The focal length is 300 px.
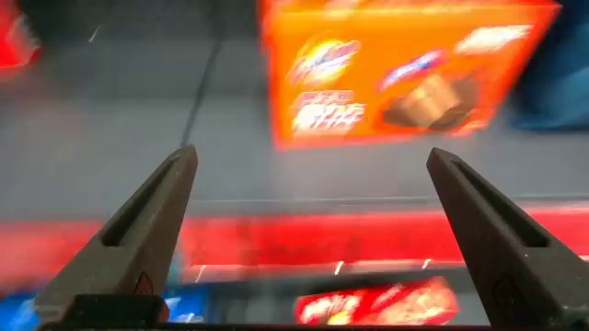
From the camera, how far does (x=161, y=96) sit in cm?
31.0

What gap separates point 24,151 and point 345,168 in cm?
27.0

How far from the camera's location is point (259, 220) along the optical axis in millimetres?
211

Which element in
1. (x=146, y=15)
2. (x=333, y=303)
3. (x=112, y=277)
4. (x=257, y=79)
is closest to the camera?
(x=112, y=277)

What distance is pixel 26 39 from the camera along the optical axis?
0.35 m

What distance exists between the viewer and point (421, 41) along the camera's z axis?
214mm

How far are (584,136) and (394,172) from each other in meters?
0.19

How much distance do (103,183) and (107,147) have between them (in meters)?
0.04

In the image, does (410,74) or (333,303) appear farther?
(333,303)

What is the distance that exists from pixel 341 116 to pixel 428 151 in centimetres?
7.9

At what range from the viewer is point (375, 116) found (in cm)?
25.5

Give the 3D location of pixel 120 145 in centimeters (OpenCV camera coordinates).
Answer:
(-14.9, -1.7, 25.6)

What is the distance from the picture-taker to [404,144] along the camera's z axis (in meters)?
0.26

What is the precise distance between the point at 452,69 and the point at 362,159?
0.10 meters

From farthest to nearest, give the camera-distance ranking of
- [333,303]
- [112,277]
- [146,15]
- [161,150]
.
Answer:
[333,303] > [146,15] > [161,150] > [112,277]

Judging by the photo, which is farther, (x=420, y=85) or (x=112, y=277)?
(x=420, y=85)

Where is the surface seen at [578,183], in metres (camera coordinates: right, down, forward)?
(0.219, 0.014, 0.229)

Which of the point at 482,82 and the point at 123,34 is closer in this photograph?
the point at 482,82

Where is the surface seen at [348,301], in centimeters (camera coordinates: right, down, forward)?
(8.8, 22.1, 48.6)

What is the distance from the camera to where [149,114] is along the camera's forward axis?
0.29 metres

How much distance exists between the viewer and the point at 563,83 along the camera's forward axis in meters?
0.26

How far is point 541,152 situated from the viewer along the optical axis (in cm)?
25.5

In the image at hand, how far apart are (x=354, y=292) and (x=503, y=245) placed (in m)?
0.46
